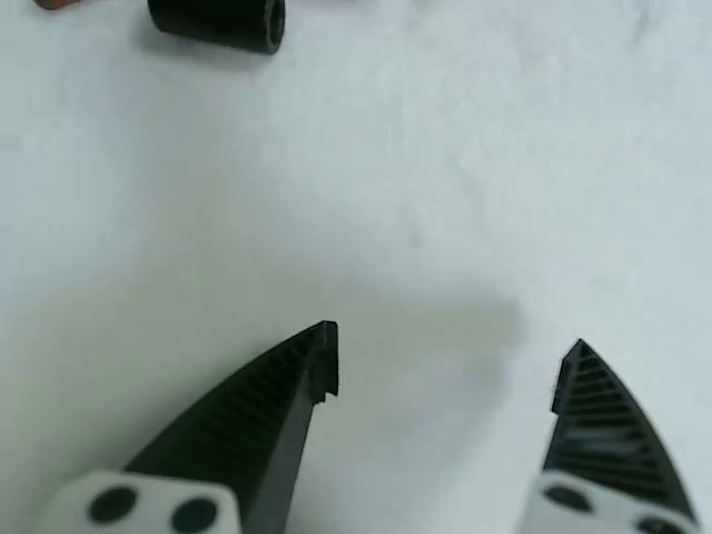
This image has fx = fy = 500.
**Question:** Tell me which of point x=604, y=476 and point x=609, y=197 sits nearer to the lens.
**Answer:** Point x=604, y=476 is closer to the camera.

**Question:** what is distance between point x=694, y=473 and point x=387, y=303
**Answer:** Just about 0.093m.

**Question:** Find the depth of point x=167, y=142.
**Answer:** Maybe 0.149m.

**Question:** what is distance of point x=387, y=303 to the camera
**Answer:** 0.142m from the camera.

**Question:** How far is point x=16, y=286 located from point x=609, y=197?
**Answer:** It's about 0.173m.

**Question:** what is distance of point x=290, y=275 to the camera
**Answer:** It's about 0.144m away.

**Question:** How much distance separates the camera from point x=694, y=473?
**Answer:** Approximately 0.133m.

**Question:** If I'm looking through this camera, how far away is point x=16, y=286?
**Answer:** 0.146m, roughly.

